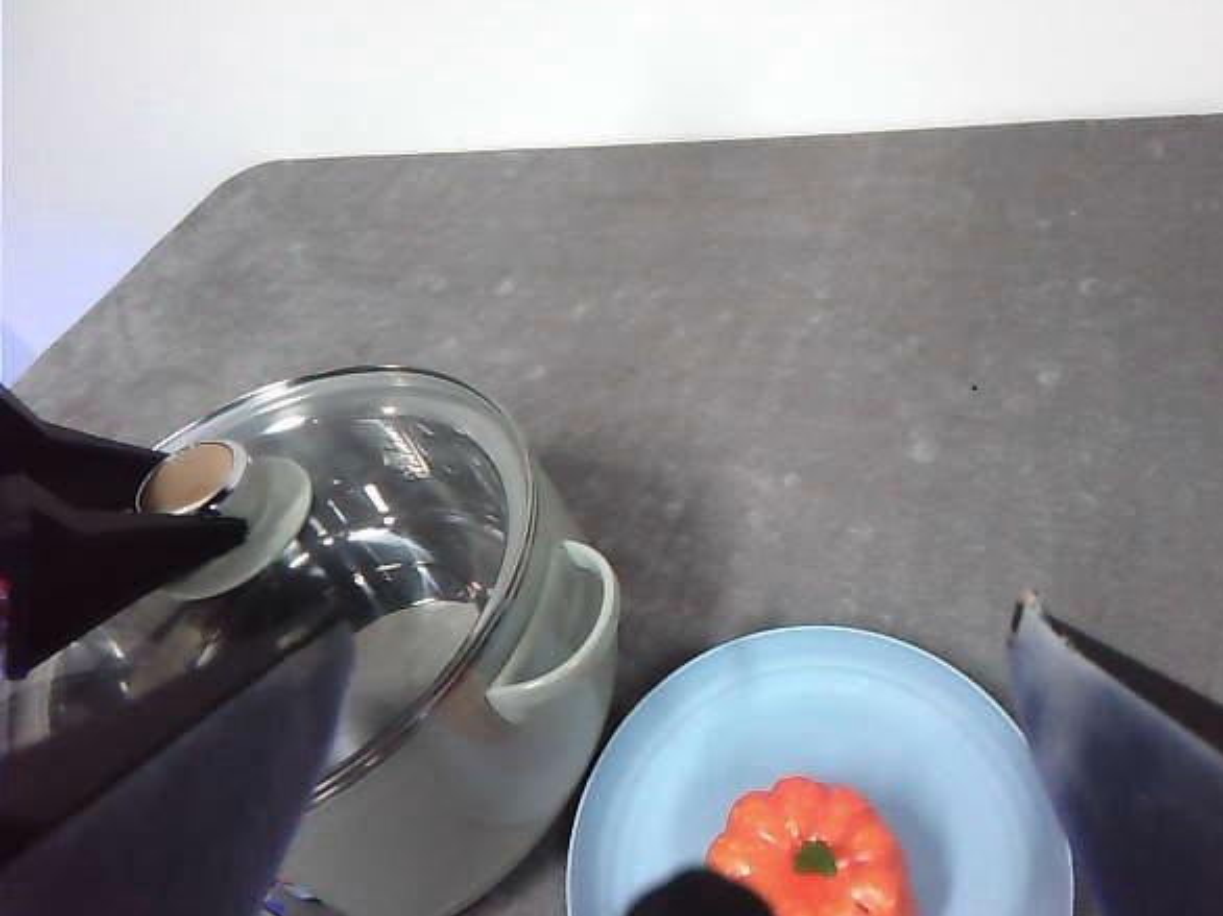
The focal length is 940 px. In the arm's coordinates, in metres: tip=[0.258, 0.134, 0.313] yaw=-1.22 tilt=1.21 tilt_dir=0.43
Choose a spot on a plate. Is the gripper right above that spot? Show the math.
Plate: at (919, 722)
Spot straight below the gripper: below the image
Error right in the image ≈ 0.052 m
Error up in the image ≈ 0.144 m
Image right, in the arm's axes = (cos(yaw), sin(yaw)) = (cos(-1.22), sin(-1.22)) = (0.344, -0.939)
Image up, in the arm's axes = (-sin(yaw), cos(yaw)) = (0.939, 0.344)
Move = error right * image right + error up * image up = 0.052 * (0.344, -0.939) + 0.144 * (0.939, 0.344) = (0.153, 0.001) m
Target = tip + move = (0.258, 0.134) + (0.153, 0.001) = (0.411, 0.135) m
Length of the move = sqrt(0.153^2 + 0.001^2) = 0.153 m
Lined up (within 0.02 m)? 0.153 >= 0.02, so no
